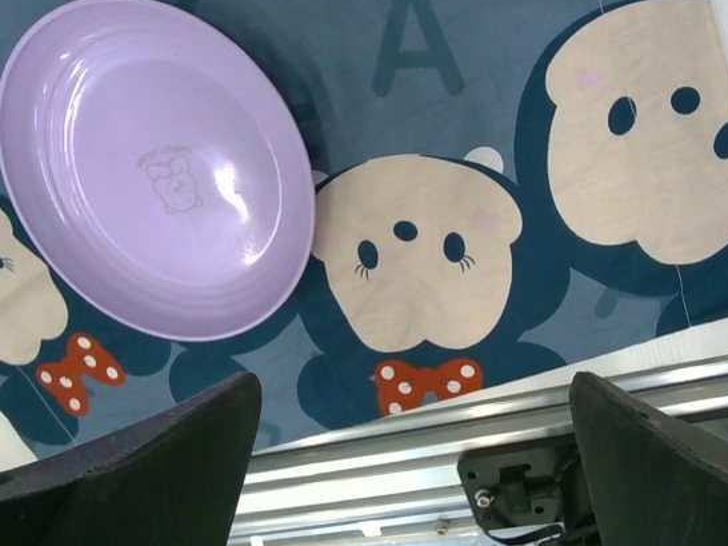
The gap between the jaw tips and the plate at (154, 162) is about 10.3 inches.
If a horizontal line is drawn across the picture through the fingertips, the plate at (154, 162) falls above it.
